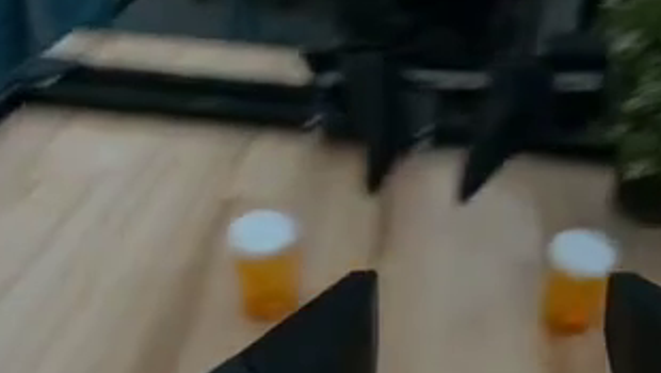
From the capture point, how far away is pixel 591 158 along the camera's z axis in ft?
2.249

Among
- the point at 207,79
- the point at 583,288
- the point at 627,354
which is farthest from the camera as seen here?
the point at 207,79

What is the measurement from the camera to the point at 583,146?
0.681 meters

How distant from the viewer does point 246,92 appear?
773mm

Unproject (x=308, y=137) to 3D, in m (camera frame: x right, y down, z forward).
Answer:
(-0.020, -0.050, 0.718)

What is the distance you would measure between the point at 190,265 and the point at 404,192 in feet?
0.655

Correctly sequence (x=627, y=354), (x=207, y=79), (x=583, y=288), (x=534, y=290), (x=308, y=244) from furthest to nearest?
(x=207, y=79)
(x=308, y=244)
(x=534, y=290)
(x=583, y=288)
(x=627, y=354)

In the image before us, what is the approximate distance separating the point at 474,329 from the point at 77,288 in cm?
29.3

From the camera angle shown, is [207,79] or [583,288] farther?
[207,79]

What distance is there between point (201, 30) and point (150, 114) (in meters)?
2.360

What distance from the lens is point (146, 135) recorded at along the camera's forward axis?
0.721m

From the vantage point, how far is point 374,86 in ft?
1.283

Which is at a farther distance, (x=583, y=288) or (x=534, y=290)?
(x=534, y=290)

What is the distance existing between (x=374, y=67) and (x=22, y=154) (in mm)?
434

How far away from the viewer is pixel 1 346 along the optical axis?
494 millimetres

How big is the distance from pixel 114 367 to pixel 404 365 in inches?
7.48

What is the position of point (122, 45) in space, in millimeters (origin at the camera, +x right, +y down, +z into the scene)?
(-244, -168, 874)

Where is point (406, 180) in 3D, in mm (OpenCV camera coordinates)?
(73, -6, 655)

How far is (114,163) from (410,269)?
12.05 inches

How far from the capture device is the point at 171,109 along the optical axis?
2.455 feet

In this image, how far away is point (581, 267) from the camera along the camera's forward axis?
17.97 inches

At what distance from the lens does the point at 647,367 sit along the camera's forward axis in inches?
3.32

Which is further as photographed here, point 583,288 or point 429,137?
point 429,137
